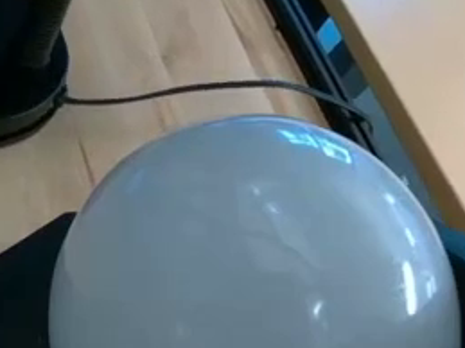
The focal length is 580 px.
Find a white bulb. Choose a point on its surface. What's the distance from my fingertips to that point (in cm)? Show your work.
Where the fingertips would meet: at (243, 234), depth ≈ 10.9 cm
White bulb: at (254, 314), depth ≈ 6.9 cm
Forward = object depth - fingertip depth = 6.9 - 10.9 = -4.0 cm
Right of the fingertips ≈ -0.3 cm
Down from the fingertips ≈ 0.3 cm
Total distance = √(forward² + right² + down²) = √((-4.0)² + (-0.3)² + 0.3²) = 4.0 cm
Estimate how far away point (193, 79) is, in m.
0.463
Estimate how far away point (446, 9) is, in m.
0.784
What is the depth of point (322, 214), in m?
0.074
